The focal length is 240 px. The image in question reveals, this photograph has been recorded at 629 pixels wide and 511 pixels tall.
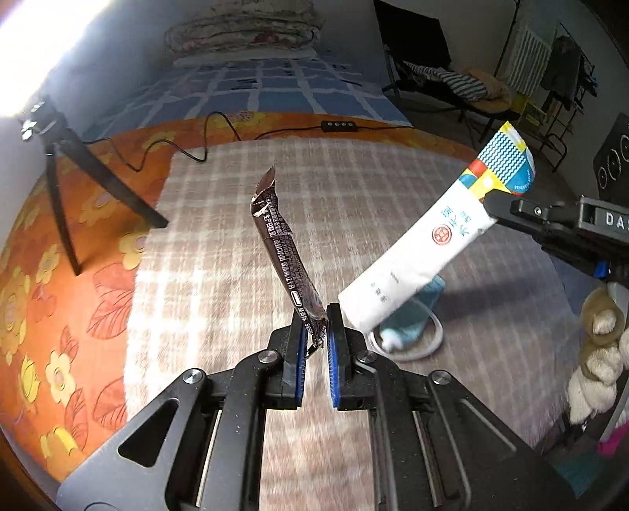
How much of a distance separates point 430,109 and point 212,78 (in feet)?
4.90

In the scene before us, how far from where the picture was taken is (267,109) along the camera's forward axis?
0.48 meters

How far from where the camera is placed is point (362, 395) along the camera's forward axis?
0.07 meters

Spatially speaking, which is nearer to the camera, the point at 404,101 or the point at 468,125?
the point at 468,125

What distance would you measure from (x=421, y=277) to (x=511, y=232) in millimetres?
325

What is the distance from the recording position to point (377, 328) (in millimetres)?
195

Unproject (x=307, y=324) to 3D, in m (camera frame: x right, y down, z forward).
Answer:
(-0.003, 0.030, 0.095)

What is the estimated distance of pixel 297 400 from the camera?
0.07 metres

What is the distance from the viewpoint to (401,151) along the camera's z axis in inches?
14.60

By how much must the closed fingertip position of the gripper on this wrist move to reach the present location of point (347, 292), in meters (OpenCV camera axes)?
(0.026, -0.001, 0.059)

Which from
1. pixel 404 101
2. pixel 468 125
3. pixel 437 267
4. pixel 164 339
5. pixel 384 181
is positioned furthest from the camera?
pixel 404 101

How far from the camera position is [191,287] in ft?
0.67

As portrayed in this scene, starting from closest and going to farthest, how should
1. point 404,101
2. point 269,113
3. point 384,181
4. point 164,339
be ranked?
point 164,339
point 384,181
point 269,113
point 404,101

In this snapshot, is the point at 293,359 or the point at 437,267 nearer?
the point at 293,359

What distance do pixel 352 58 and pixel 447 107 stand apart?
0.78 m

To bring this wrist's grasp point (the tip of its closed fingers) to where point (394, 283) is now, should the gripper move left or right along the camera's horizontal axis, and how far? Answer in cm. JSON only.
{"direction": "right", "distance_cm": 5.7}

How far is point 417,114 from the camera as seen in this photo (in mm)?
1375

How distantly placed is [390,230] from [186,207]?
0.787 ft

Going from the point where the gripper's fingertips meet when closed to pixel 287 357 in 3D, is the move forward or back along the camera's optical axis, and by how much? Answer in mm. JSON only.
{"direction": "back", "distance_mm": 50}

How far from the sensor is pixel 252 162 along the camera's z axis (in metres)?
0.31

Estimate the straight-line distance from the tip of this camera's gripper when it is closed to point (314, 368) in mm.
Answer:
78

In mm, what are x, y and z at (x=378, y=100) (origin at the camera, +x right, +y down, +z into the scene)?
(188, -439, 604)

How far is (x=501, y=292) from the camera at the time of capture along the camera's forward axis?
0.25 metres

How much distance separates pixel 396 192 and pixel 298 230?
15.6 cm

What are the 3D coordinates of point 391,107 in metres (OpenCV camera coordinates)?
(0.217, -0.404, 0.585)

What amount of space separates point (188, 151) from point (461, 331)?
427 millimetres

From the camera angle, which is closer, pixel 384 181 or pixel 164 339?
pixel 164 339
